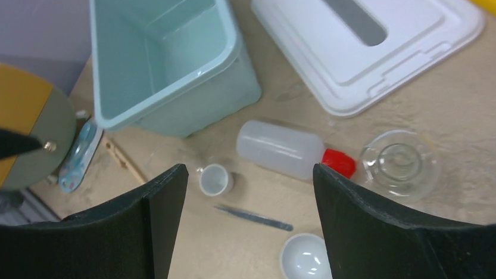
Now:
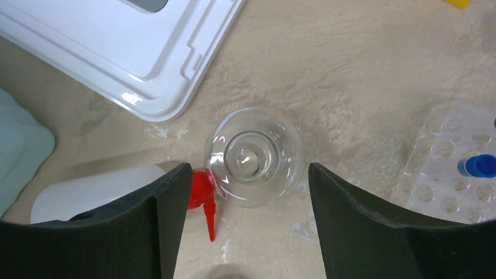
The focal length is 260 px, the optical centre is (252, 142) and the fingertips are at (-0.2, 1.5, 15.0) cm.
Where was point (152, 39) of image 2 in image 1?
[357, 62]
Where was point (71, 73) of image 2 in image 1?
[293, 61]
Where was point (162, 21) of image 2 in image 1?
[371, 53]
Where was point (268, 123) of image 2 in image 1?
[420, 151]
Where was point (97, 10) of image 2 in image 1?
[330, 31]
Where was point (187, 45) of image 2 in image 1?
[381, 75]
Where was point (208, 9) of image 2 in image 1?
[409, 57]
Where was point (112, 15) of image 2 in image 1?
[338, 37]
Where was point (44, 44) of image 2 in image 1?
[286, 38]
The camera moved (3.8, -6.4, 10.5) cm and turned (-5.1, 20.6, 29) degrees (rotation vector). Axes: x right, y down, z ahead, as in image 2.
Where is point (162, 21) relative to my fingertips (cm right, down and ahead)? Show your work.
In image 1: (371, 53)
Lens distortion: small
Without the rotation = (371, 53) rotated by (5.1, -20.6, -29) degrees = (216, 10)
Parallax in x = 216 − 162 = 54 px
Pixels from centre = 216 − 252 = -36 px
Depth = (focal length × move right − pixels from centre × move ahead) ÷ parallax = (260 × 3.8 − (-36) × 10.5) ÷ 54 = (988 − (-378)) ÷ 54 = 1366 ÷ 54 = 25.3 cm
Right of the camera = (x − centre x) × depth ÷ focal length = (162 − 252) × 25.3 ÷ 260 = -8.8 cm
Down from the camera = (y − centre y) × depth ÷ focal length = (21 − 142) × 25.3 ÷ 260 = -11.8 cm
From the fingertips = (right, down, depth) − fingertips = (-8.8, -11.8, 25.3) − (-0.2, 1.5, 15.0) = (-8.6, -13.3, 10.3) cm
Would the fingertips close on that exact spot? no
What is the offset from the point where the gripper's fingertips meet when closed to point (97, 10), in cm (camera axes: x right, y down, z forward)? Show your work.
In image 1: (330, 31)
Lens distortion: small
Without the rotation = (330, 31) rotated by (5.1, -20.6, -29) degrees = (168, 2)
Parallax in x = 168 − 97 = 71 px
Pixels from centre = 168 − 252 = -84 px
Depth = (focal length × move right − pixels from centre × move ahead) ÷ parallax = (260 × 3.8 − (-84) × 10.5) ÷ 71 = (988 − (-882)) ÷ 71 = 1870 ÷ 71 = 26.3 cm
Right of the camera ≈ -15.9 cm
Down from the camera ≈ -13.5 cm
From the fingertips = (right, down, depth) − fingertips = (-15.9, -13.5, 26.3) − (-0.2, 1.5, 15.0) = (-15.7, -15.0, 11.3) cm
Would the fingertips close on that exact spot? no
